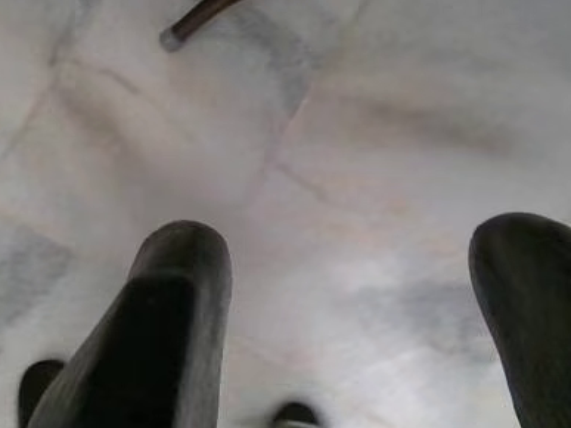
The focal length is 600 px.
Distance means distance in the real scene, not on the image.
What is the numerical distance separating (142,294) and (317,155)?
0.60 meters

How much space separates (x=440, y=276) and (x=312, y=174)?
0.583ft

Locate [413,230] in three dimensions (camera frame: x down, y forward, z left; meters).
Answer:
(0.019, 0.656, -0.139)

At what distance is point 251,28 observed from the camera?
2.262 feet

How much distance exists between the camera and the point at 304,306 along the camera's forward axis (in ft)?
2.11

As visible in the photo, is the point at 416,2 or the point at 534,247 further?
the point at 416,2

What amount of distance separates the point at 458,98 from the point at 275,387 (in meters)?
0.38

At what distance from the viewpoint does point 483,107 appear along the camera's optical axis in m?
0.68

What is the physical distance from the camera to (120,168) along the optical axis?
66.8 cm

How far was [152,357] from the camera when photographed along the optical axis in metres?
0.06

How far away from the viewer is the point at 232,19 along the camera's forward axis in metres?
0.69

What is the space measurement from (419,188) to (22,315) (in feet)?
1.51

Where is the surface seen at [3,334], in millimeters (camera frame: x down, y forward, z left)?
(133, 641, 311)

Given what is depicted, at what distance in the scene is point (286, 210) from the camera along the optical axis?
659 millimetres

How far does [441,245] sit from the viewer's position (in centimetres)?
65.3

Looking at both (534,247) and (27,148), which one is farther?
(27,148)

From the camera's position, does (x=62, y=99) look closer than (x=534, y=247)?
No

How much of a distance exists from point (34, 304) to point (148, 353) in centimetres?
64.6

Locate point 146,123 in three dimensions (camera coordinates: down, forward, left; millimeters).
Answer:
(-104, 676, 160)

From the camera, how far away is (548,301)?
0.08 m

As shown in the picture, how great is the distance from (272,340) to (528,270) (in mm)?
568
